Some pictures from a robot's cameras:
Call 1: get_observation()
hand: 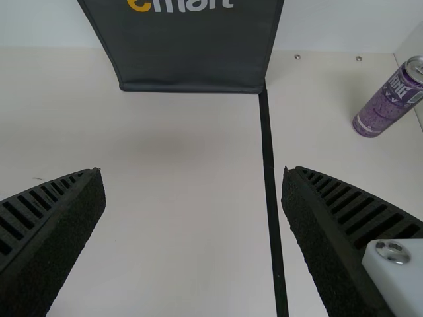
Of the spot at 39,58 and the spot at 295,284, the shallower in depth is the spot at 295,284.
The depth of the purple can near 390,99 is forty-one centimetres.
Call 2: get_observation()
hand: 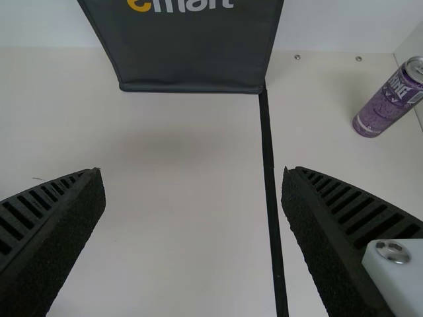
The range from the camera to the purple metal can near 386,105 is forty-two centimetres.
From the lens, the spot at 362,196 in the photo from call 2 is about nine centimetres away.
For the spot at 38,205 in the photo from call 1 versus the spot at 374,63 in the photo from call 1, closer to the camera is the spot at 38,205 in the photo from call 1.
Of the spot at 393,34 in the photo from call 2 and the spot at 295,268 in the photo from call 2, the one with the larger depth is the spot at 393,34 in the photo from call 2.
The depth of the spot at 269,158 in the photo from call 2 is forty-eight centimetres.
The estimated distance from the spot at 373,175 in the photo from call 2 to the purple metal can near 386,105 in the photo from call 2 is thirteen centimetres.
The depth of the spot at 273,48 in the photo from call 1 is fifty-nine centimetres.
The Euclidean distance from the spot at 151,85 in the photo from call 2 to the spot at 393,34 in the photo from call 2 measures fifty-three centimetres.
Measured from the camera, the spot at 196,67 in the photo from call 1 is forty-nine centimetres away.
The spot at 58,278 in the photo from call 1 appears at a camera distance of eight centimetres.
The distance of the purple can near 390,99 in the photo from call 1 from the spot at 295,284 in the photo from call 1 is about thirty-three centimetres.
